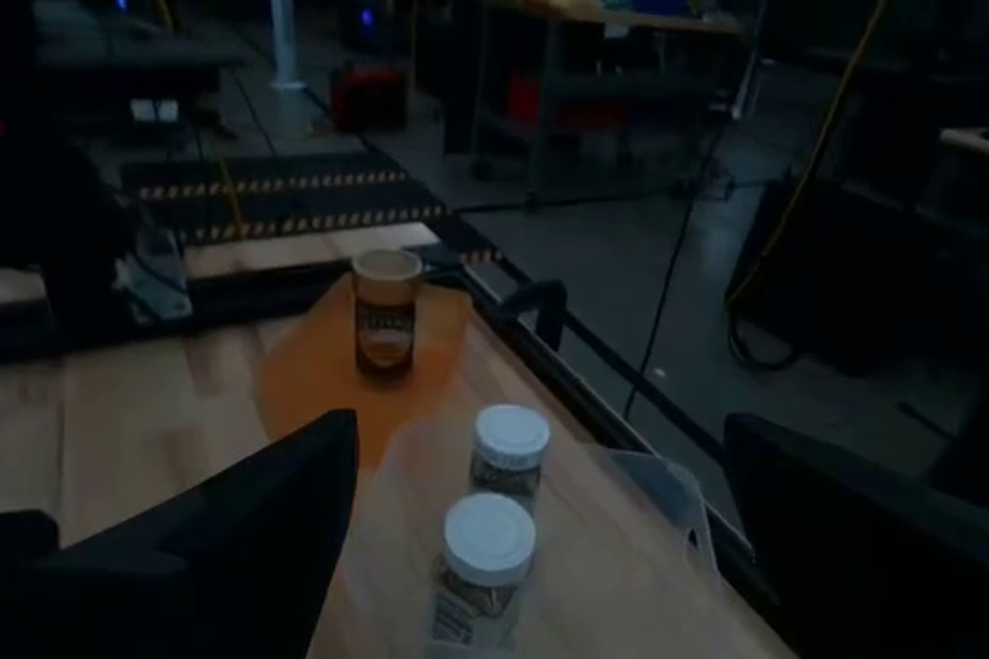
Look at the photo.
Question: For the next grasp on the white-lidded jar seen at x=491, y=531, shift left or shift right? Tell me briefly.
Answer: The white-lidded jar seen at x=491, y=531? left.

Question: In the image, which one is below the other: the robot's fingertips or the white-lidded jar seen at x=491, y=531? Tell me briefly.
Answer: In the image, the white-lidded jar seen at x=491, y=531 is below the robot's fingertips.

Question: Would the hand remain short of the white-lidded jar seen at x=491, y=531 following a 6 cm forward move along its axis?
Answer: yes

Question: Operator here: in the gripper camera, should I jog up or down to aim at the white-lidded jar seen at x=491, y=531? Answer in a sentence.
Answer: Camera frame says down.

